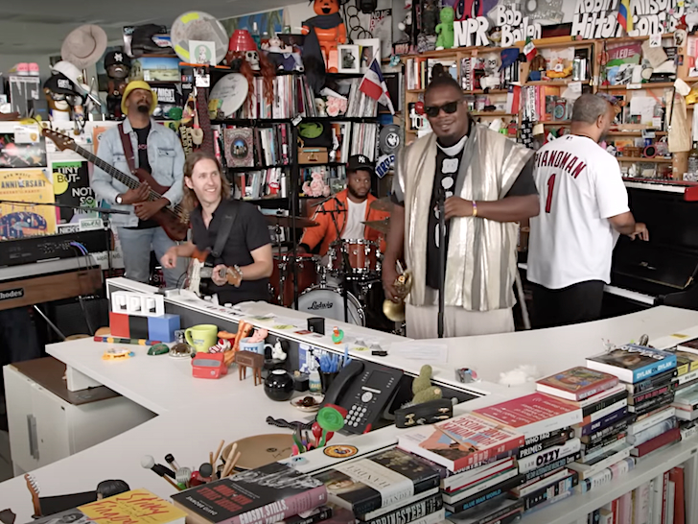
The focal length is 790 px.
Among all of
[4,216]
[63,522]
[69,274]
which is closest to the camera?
[63,522]

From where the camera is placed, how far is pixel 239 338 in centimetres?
277

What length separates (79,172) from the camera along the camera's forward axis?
563 cm

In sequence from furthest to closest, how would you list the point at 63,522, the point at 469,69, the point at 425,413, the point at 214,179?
the point at 469,69 → the point at 214,179 → the point at 425,413 → the point at 63,522

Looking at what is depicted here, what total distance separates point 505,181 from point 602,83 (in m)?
2.92

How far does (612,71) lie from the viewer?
5418 millimetres

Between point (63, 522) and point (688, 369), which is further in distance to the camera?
point (688, 369)

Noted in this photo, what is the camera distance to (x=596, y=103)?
349 cm

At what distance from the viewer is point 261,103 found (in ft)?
21.7

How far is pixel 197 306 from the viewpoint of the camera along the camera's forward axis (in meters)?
3.09

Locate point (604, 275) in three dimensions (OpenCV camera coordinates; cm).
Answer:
(113, 6, 343)

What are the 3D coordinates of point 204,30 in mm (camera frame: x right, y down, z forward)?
(-1068, -1726, 6023)

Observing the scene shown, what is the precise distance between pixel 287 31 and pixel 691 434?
21.3 feet

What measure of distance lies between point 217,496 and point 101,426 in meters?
1.64

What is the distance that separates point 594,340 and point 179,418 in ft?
4.30

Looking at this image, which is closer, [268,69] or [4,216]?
[4,216]

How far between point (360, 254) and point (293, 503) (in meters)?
3.94

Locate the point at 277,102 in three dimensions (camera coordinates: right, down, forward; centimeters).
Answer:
(-59, -133, 668)

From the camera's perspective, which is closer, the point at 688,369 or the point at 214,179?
the point at 688,369

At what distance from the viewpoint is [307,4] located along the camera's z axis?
8508 millimetres

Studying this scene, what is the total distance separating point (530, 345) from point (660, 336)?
47 centimetres

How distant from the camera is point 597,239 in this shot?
3.43 m

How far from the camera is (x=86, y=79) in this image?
5.99 metres
